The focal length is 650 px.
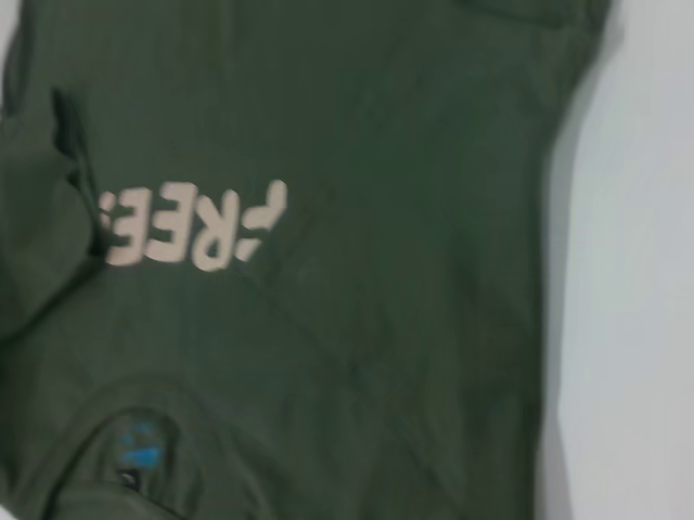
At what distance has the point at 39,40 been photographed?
57.1 centimetres

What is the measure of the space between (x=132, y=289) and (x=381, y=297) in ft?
0.62

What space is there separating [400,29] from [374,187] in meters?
0.09

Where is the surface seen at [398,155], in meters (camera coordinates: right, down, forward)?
(0.024, -0.056, 0.343)

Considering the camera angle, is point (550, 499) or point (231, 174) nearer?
point (550, 499)

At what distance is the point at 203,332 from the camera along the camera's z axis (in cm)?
39.1

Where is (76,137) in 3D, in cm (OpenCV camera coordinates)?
(-21.1, -9.5, 50.5)

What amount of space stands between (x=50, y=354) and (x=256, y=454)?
200 mm

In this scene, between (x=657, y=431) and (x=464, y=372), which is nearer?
(x=657, y=431)

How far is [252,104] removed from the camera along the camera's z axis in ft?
1.35

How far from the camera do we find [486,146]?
0.31m

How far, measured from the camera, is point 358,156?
0.36 metres

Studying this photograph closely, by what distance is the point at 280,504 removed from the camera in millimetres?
332

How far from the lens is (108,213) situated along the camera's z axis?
46.6cm

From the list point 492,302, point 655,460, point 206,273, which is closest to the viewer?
point 655,460

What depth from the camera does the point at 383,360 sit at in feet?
1.05

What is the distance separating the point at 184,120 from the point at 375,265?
19.2cm

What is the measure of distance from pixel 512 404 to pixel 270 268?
0.520 ft

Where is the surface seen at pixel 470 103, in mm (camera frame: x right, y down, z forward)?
(58, -78, 326)

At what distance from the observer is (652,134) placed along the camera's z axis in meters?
0.28

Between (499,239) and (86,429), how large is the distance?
0.961 feet

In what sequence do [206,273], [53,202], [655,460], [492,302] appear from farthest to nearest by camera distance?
[53,202] → [206,273] → [492,302] → [655,460]

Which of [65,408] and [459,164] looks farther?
[65,408]
